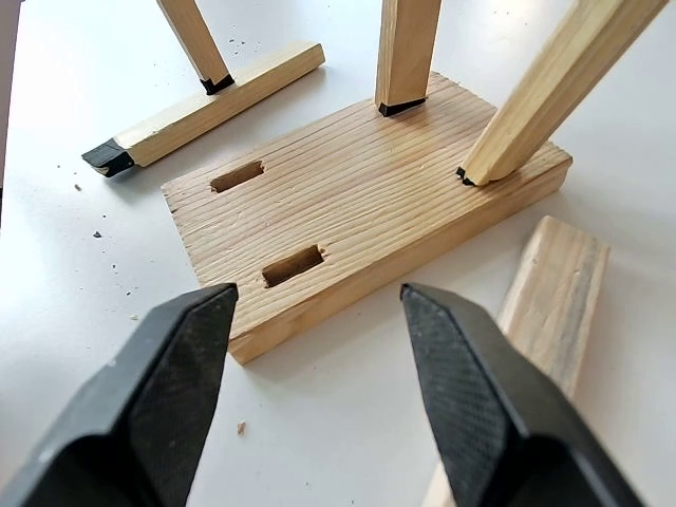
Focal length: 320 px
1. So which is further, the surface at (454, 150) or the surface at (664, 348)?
the surface at (454, 150)
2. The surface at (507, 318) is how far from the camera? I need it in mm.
approximately 156 millimetres
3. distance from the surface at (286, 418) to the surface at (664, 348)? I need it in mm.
approximately 190 millimetres
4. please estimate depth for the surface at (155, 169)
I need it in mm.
approximately 270 millimetres
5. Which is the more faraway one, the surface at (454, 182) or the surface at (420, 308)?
the surface at (454, 182)
